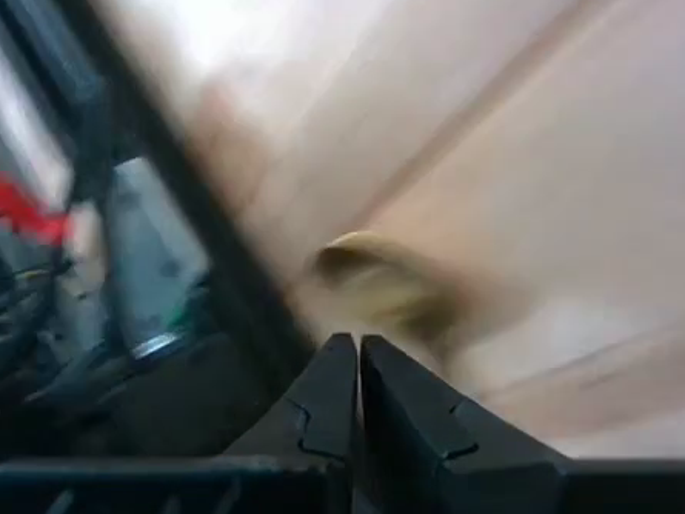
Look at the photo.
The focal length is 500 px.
Is it point <123, 382> or point <674, 173> that's farther from the camera? -> Point <123, 382>
Tell me how far into the scene point <502, 288> sits, measured from the camera. -> 4.4 inches
Estimate how far point <474, 262> lies from point <674, 173> in the physical scene. -> 1.6 inches
How far into the scene is point <487, 14>, counting from the camera? -> 3.7 inches
Guess how far point <484, 259> is from the lens. -> 4.4 inches
